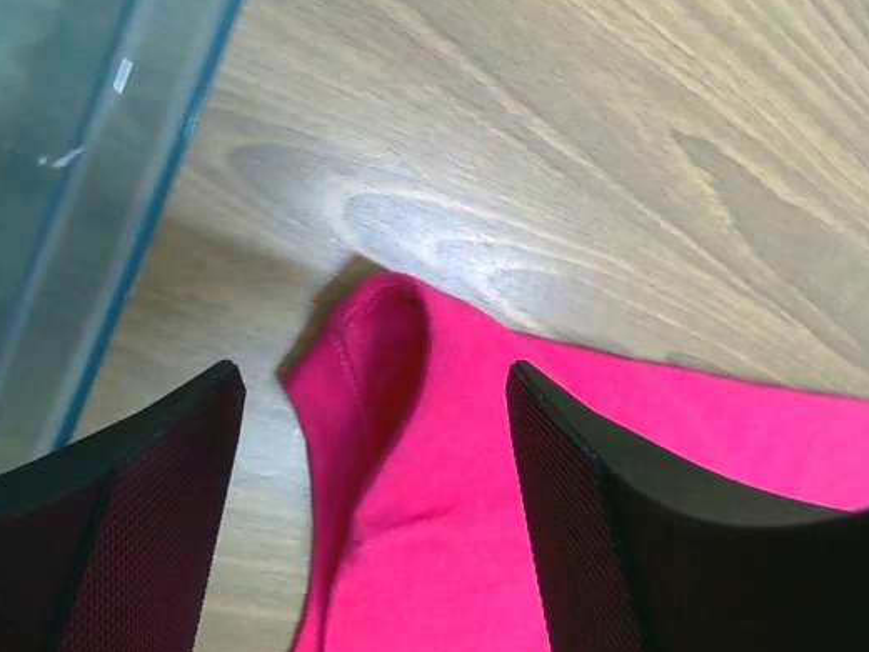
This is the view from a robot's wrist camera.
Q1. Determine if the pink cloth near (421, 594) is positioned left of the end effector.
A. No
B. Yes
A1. A. No

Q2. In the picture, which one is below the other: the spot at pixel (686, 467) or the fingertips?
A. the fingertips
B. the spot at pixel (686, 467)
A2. B. the spot at pixel (686, 467)

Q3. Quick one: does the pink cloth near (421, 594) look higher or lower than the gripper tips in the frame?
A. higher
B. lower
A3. B. lower

